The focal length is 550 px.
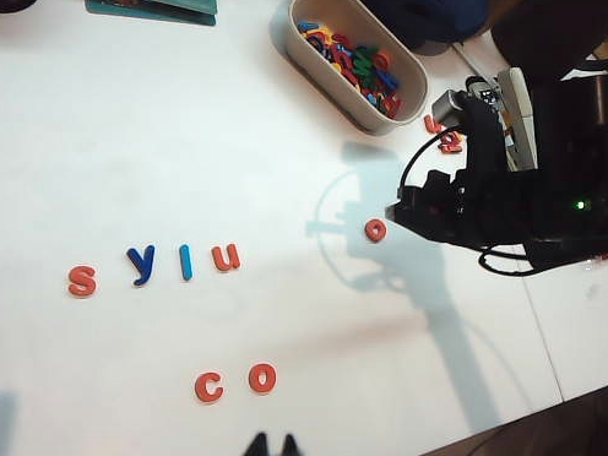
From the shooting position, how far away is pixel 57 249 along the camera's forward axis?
1.509 ft

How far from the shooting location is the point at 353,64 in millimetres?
657

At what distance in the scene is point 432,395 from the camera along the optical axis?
0.573 metres

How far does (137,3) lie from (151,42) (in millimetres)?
43

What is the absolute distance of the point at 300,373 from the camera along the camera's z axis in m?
0.518

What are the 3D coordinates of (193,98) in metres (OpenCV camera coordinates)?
(-0.111, -0.130, 0.565)

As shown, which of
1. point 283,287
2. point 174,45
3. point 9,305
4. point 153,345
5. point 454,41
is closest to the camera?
point 9,305

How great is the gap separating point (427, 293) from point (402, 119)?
0.669 ft

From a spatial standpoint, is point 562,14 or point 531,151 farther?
point 562,14

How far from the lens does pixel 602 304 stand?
2.443 ft

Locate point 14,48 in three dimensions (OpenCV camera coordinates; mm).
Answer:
(-252, -157, 500)

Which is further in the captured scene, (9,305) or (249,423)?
(249,423)

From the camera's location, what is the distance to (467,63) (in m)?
0.793

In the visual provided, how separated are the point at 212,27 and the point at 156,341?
340 mm

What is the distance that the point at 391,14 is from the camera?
0.672 meters

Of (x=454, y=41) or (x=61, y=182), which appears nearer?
(x=61, y=182)

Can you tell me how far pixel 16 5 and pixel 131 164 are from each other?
0.172m

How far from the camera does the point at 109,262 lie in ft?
1.557

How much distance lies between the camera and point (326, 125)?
63.4cm

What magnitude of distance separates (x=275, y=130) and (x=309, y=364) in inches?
9.76

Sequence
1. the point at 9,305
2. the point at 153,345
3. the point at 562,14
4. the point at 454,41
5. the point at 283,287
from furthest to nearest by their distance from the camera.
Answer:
the point at 562,14 > the point at 454,41 > the point at 283,287 > the point at 153,345 > the point at 9,305

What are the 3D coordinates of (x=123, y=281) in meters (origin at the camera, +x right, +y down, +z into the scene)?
(-0.151, 0.045, 0.475)

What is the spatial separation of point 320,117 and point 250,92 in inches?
3.33
